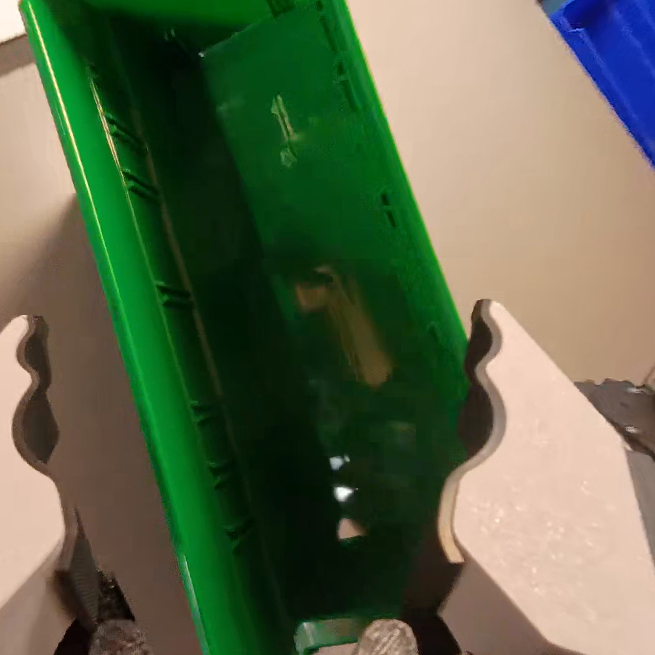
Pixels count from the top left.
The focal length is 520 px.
Point (184,13) — depth?
24.3 cm
Compute the depth of the narrow green bin at (237,208) in camera coordinates.
25.7 cm
Point (163,306) vs point (117,540): is the first one farther from the camera?
no
How far off is point (577,505) from whoever took this picture?
8.0 cm
